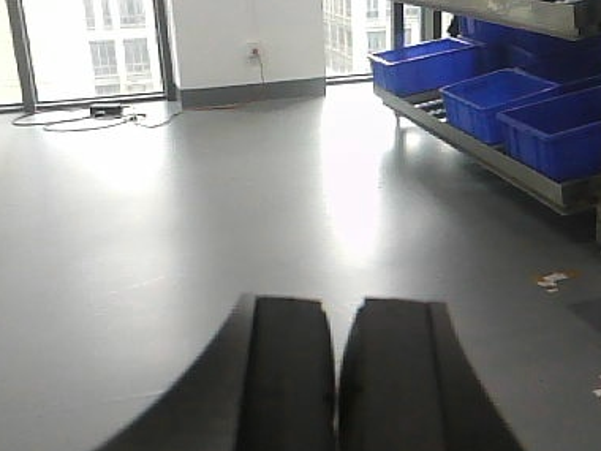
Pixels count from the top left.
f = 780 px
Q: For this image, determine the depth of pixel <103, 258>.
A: Approx. 243 cm
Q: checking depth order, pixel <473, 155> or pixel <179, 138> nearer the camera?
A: Pixel <473, 155>
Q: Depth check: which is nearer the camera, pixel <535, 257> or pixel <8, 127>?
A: Pixel <535, 257>
